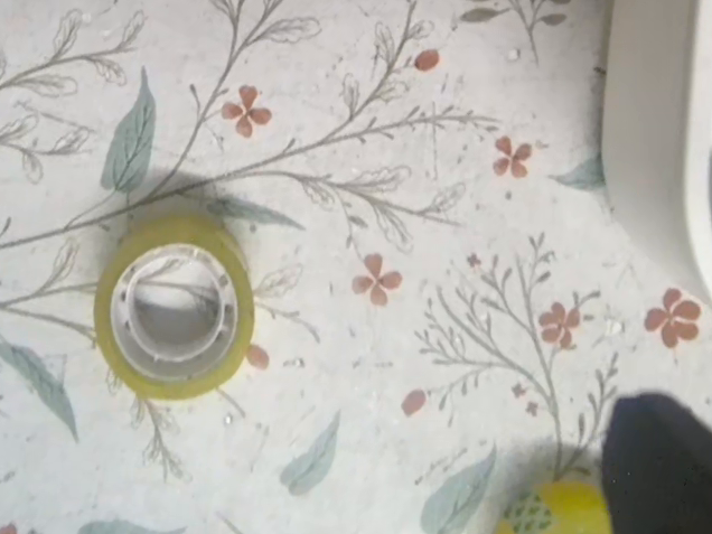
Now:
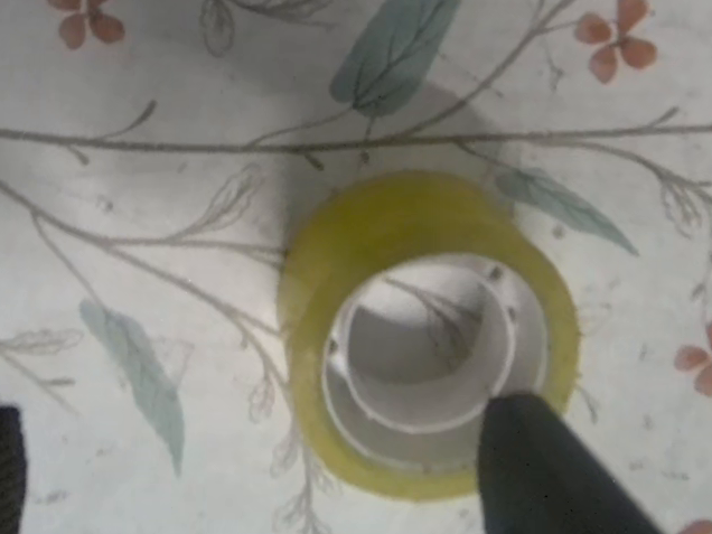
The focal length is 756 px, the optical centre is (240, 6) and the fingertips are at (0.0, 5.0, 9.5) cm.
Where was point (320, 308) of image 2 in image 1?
[103, 297]
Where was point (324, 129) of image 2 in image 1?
[103, 206]
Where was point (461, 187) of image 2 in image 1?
[186, 217]
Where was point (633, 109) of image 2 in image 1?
[269, 146]
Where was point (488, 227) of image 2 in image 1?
[185, 229]
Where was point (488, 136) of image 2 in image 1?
[195, 184]
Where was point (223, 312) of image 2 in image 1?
[77, 329]
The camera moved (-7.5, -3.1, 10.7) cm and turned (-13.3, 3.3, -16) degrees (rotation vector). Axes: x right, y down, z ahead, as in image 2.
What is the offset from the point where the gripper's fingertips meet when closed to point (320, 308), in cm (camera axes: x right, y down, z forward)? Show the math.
In image 1: (103, 297)
Lens distortion: small
Corrected for the turn = (103, 297) rotated by (13.3, -3.3, 16) degrees = (18, 62)
Shift in x = 18 − 320 = -302 px
Pixels from centre = 18 − 240 = -222 px
Depth = (focal length × move right − pixels from centre × move ahead) / shift = (756 × (-7.5) − (-222) × 10.7) / (-302) = (-5670 − (-2375.4)) / (-302) = -3294.6 / (-302) = 10.9 cm
Right of the camera ≈ 1.2 cm
Down from the camera ≈ 4.1 cm
From the fingertips = (right, down, depth) − fingertips = (1.2, 4.1, 10.9) − (0.0, 5.0, 9.5) = (1.2, -0.9, 1.4) cm
Would closing now pinch that exact spot? no
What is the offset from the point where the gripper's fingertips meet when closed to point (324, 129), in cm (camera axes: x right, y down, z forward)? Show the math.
In image 1: (103, 206)
Lens distortion: small
Corrected for the turn = (103, 206) rotated by (13.3, -3.3, 16) degrees = (37, -21)
Shift in x = 37 − 324 = -287 px
Pixels from centre = 37 − 240 = -203 px
Depth = (focal length × move right − pixels from centre × move ahead) / shift = (756 × (-7.5) − (-203) × 10.7) / (-287) = (-5670 − (-2172.1)) / (-287) = -3497.9 / (-287) = 12.2 cm
Right of the camera ≈ 1.3 cm
Down from the camera ≈ 1.8 cm
From the fingertips = (right, down, depth) − fingertips = (1.3, 1.8, 12.2) − (0.0, 5.0, 9.5) = (1.3, -3.2, 2.7) cm
Would closing now pinch that exact spot? no
